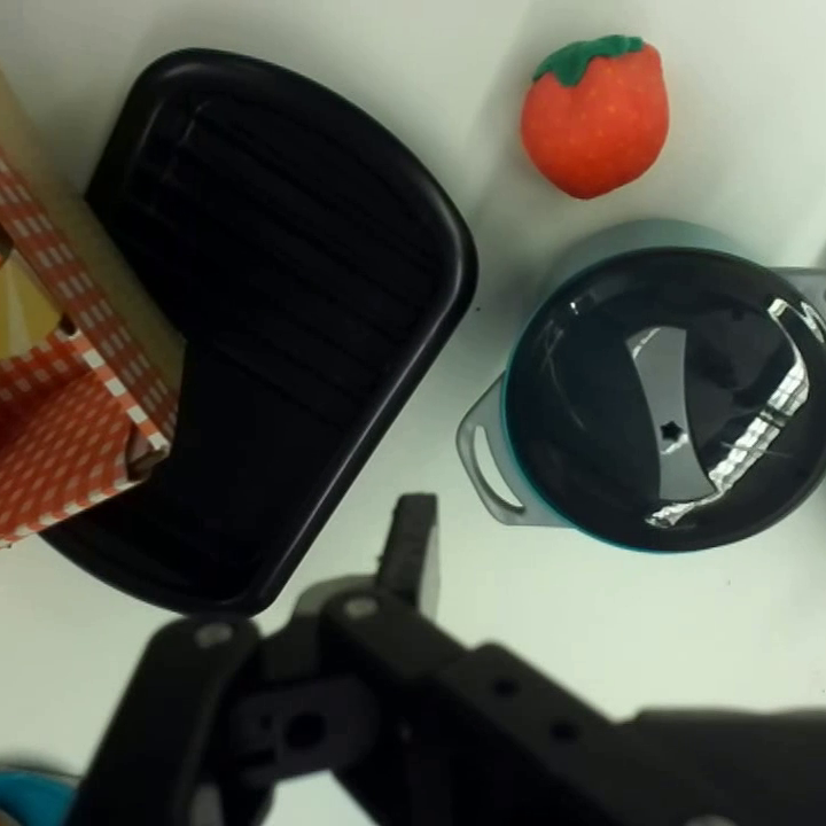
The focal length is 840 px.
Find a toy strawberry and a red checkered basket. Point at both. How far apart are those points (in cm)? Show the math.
Toy strawberry: at (594, 121), depth ≈ 29.1 cm
Red checkered basket: at (140, 396), depth ≈ 27.1 cm
Gap in the image plane ≈ 17.7 cm
Depth gap = 29.1 − 27.1 = 2.0 cm
Distance = √(gap in the image plane² + depth gap²) = √(17.7² + 2.0²) = 17.8 cm
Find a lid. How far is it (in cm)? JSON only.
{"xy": [582, 400], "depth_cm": 28.6}
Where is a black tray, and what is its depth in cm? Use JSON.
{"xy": [298, 231], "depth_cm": 36.4}
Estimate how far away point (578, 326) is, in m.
0.28
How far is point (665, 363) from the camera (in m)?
0.27
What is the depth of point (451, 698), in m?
0.09
